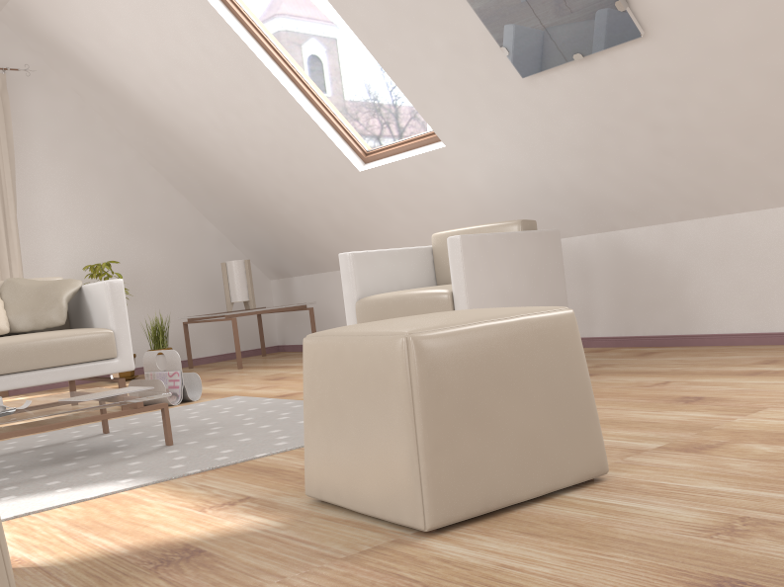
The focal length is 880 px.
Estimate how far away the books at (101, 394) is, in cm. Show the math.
Opposite edges: (59, 399), (155, 389)
True span: about 34.8 cm
Span in the image = sqrt((155 - 59)^2 + (399 - 389)^2) = 97 px
Distance from the camera = focal length * true span / span in the image = 880 * 34.8 / 97 = 315.7 cm
